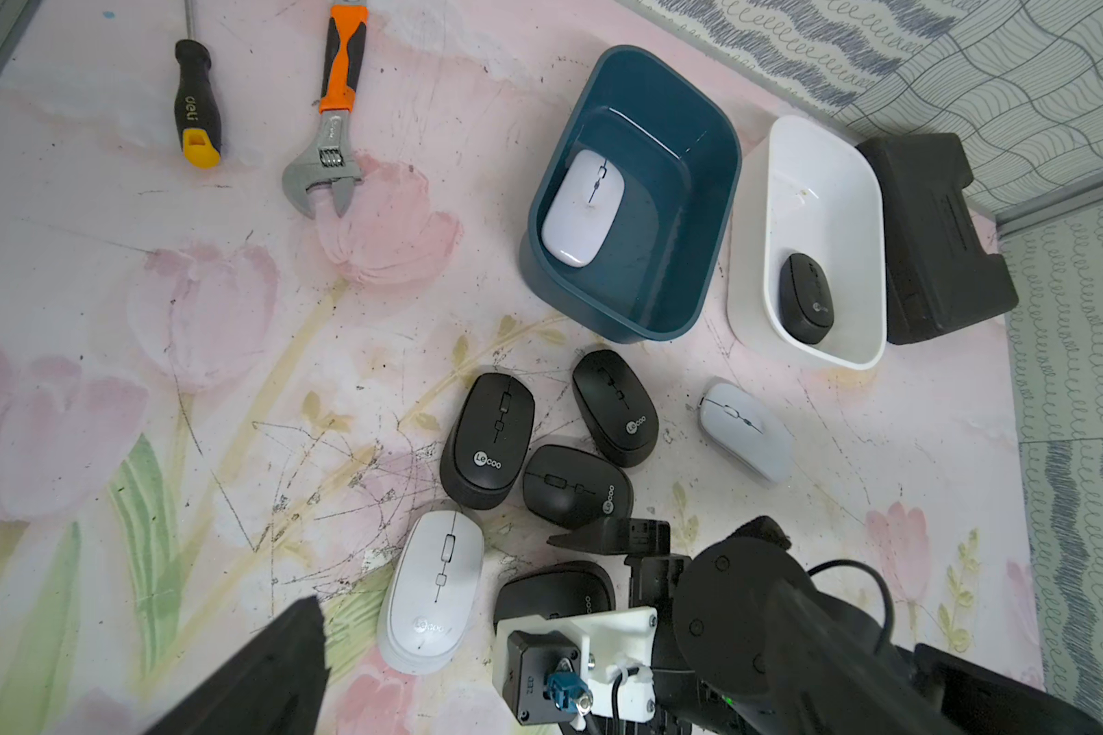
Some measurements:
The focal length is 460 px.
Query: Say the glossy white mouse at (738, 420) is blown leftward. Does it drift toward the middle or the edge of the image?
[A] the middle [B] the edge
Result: A
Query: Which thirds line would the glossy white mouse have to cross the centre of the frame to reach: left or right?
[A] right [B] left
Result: B
